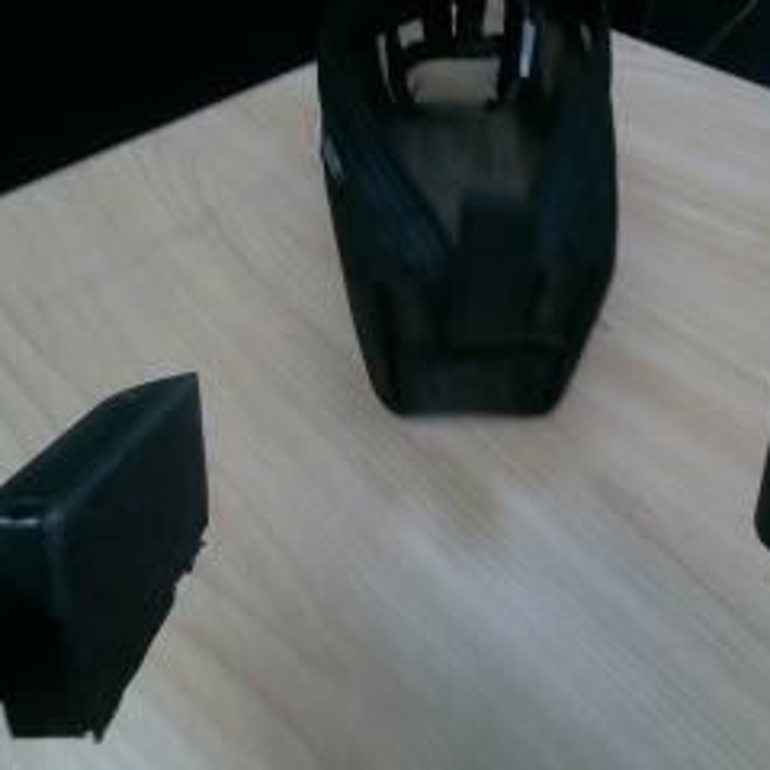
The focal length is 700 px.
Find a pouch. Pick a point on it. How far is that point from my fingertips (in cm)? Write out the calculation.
Where the fingertips would meet: pixel (467, 438), depth ≈ 11.2 cm
Pouch: pixel (473, 242), depth ≈ 15.9 cm
Ahead = object depth − fingertip depth = 15.9 − 11.2 = 4.7 cm
Right of the fingertips ≈ 0.5 cm
Down from the fingertips ≈ -4.1 cm
Distance = √(ahead² + right² + down²) = √(4.7² + 0.5² + (-4.1)²) = 6.3 cm
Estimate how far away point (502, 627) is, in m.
0.176
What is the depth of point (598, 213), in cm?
18.8
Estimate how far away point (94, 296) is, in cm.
25.8
